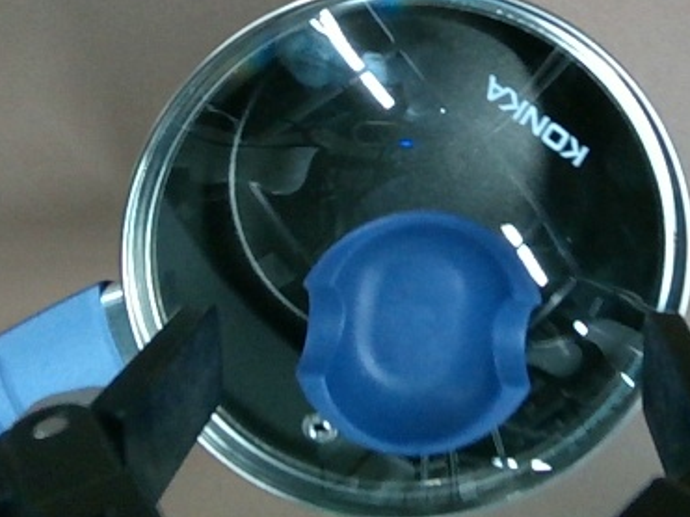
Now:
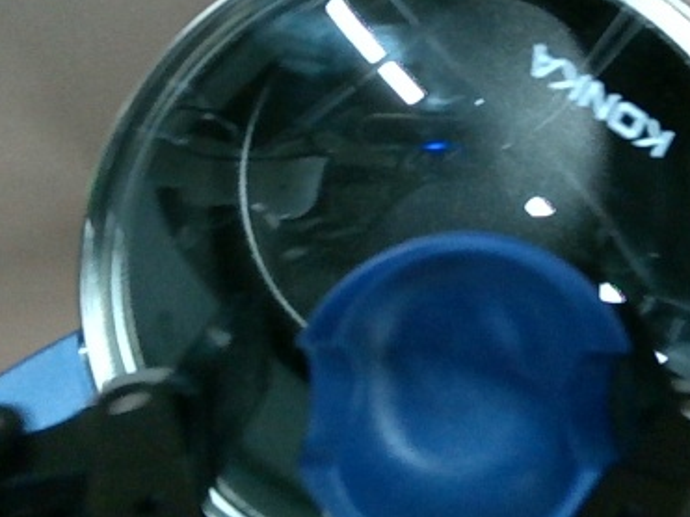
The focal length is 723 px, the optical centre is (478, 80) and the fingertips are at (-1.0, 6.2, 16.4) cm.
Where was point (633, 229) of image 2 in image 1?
[557, 220]
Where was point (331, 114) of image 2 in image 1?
[323, 115]
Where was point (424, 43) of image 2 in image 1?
[406, 68]
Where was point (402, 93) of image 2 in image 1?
[383, 103]
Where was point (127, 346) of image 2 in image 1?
[152, 291]
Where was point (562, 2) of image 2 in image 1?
[513, 38]
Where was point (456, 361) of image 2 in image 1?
[417, 305]
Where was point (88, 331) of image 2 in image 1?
[126, 277]
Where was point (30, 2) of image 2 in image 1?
[57, 6]
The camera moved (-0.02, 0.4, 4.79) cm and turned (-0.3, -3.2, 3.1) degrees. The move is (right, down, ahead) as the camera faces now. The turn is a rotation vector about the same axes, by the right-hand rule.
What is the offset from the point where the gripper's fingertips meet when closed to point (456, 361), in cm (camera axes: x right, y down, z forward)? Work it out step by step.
Match in image 1: (417, 305)
Lens distortion: small
Without the rotation = (417, 305) rotated by (0.3, 3.2, -3.1) degrees = (470, 302)
Disparity in y = 302 - 361 = -59 px
Pixels from centre = 302 - 80 = 222 px
Depth = (focal length × move down - pixels from centre × move ahead) / disparity = (723 × 0.4 - 222 × 4.79) / (-59) = (289.2 - 1063.38) / (-59) = -774.18 / (-59) = 13.1 cm
Right of the camera = (x - centre x) × depth / focal length = (456 - 478) × 13.1 / 723 = -0.4 cm
Down from the camera = (y - centre y) × depth / focal length = (361 - 80) × 13.1 / 723 = 5.1 cm
Offset = (right, down, depth) - fingertips = (-0.4, 5.1, 13.1) - (-1.0, 6.2, 16.4) = (0.6, -1.1, -3.3) cm
Between the fingers? maybe
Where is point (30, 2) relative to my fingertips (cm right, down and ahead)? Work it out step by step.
Match in image 1: (57, 6)
Lens distortion: small
Without the rotation = (57, 6) rotated by (0.3, 3.2, -3.1) degrees = (106, 26)
Disparity in x = 106 - 30 = 76 px
Pixels from centre = 106 - 478 = -372 px
Depth = (focal length × move right - pixels from centre × move ahead) / disparity = (723 × (-0.02) - (-372) × 4.79) / 76 = (-14.46 - (-1781.88)) / 76 = 1767.42 / 76 = 23.3 cm
Right of the camera ≈ -14.6 cm
Down from the camera ≈ -2.5 cm
Offset = (right, down, depth) - fingertips = (-14.6, -2.5, 23.3) - (-1.0, 6.2, 16.4) = (-13.6, -8.7, 6.9) cm
Between the fingers? no
